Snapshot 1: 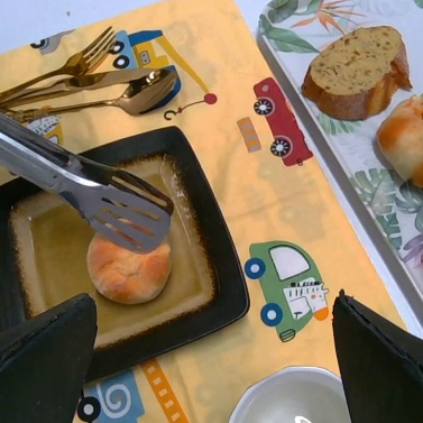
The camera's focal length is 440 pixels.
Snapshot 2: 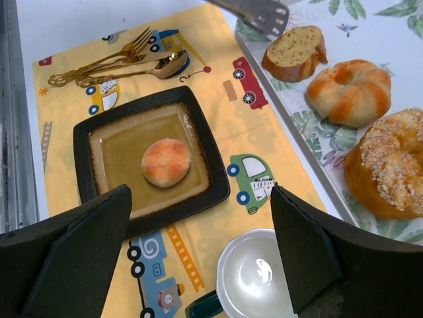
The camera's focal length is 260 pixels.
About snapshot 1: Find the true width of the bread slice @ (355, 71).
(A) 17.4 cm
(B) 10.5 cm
(B) 10.5 cm
